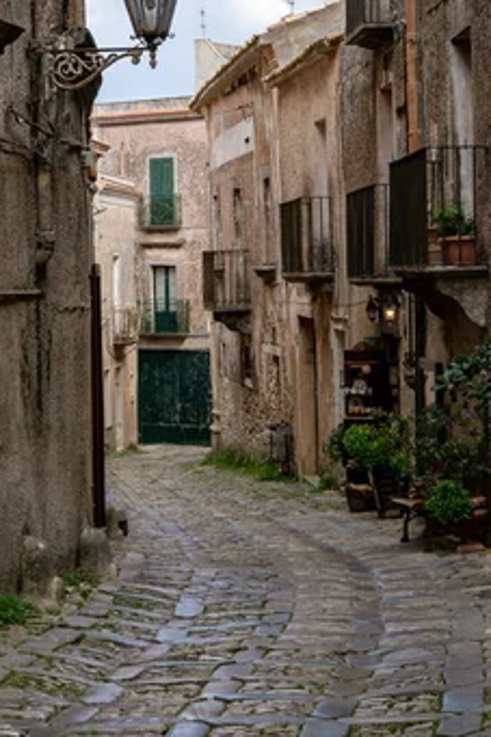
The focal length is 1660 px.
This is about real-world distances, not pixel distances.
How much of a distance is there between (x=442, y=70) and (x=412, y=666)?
314 inches

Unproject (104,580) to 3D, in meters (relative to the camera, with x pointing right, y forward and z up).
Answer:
(-1.08, 12.74, -1.63)

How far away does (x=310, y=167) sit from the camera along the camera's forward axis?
25415mm

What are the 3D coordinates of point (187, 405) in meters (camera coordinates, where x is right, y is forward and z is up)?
(-1.65, 46.96, -1.04)

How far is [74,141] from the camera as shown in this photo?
12.5 m

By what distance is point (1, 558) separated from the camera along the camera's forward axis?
10963 millimetres

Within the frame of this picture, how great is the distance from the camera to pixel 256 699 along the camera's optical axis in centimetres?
861

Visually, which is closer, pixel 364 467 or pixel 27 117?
pixel 27 117

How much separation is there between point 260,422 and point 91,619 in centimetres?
1914

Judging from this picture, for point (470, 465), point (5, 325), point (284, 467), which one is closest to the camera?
point (5, 325)

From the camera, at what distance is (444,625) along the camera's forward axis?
34.8 feet

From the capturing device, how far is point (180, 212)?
153ft

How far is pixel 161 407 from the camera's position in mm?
47402

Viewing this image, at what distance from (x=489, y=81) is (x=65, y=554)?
5.18 meters

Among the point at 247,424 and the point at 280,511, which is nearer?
the point at 280,511

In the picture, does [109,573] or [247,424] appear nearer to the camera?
[109,573]

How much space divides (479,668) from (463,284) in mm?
5655

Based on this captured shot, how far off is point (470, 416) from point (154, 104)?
34.6m

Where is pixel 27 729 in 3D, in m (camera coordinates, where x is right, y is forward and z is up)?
(-1.04, 7.92, -1.73)

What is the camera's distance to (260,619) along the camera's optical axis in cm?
1119

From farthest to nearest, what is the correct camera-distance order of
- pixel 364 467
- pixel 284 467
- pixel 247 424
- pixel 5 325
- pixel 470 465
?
pixel 247 424
pixel 284 467
pixel 364 467
pixel 470 465
pixel 5 325

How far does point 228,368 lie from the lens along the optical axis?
3382 centimetres

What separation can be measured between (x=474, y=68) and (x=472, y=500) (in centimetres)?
371
